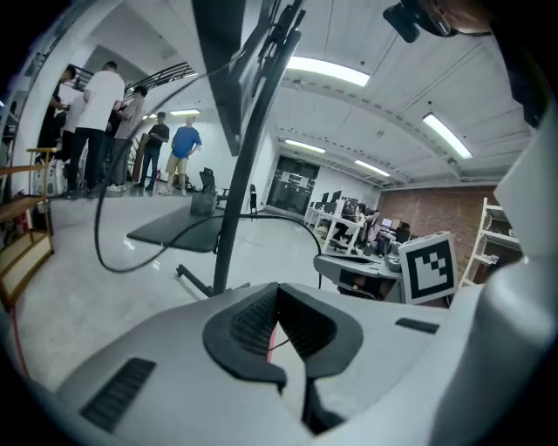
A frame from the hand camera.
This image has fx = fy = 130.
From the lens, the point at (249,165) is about 383 mm away.
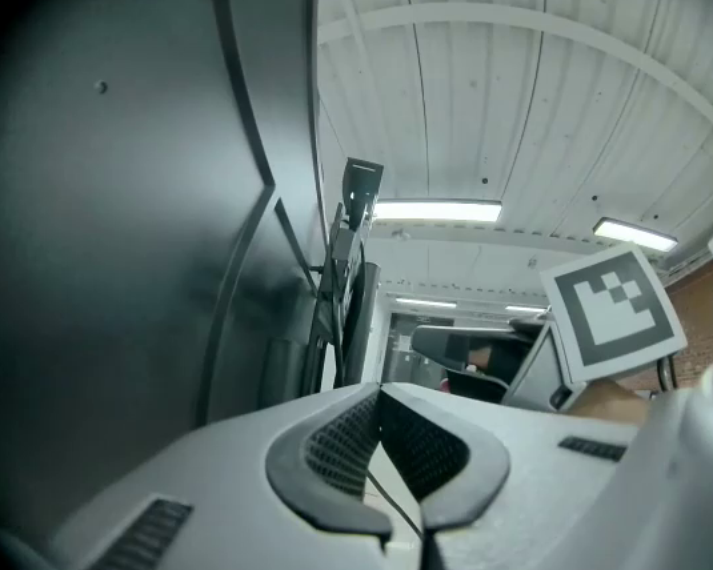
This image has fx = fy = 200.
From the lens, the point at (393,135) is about 1361 mm away.
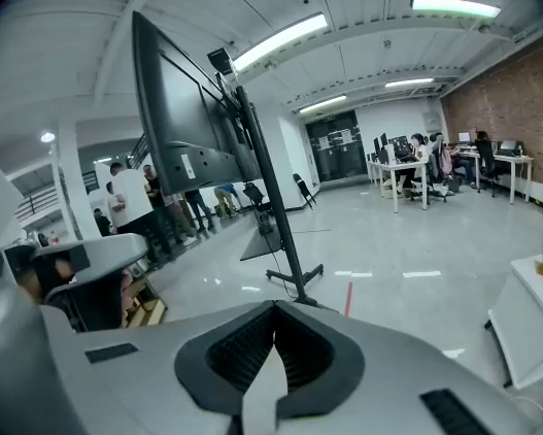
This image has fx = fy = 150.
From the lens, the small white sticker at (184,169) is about 332 mm away.
